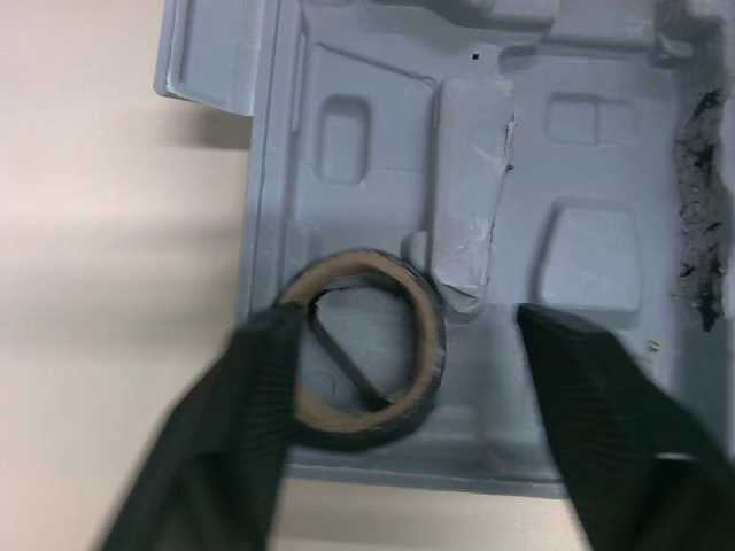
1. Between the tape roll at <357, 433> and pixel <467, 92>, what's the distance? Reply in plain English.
My estimate is 85 mm.
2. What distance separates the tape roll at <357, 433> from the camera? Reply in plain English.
Close to 97 mm.
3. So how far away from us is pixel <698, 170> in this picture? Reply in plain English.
113 mm.
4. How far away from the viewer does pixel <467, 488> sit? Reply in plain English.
Roughly 97 mm from the viewpoint.
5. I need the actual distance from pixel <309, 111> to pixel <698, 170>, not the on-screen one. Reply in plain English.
They're about 99 mm apart.
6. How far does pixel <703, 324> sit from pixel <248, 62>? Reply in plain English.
125 mm or so.
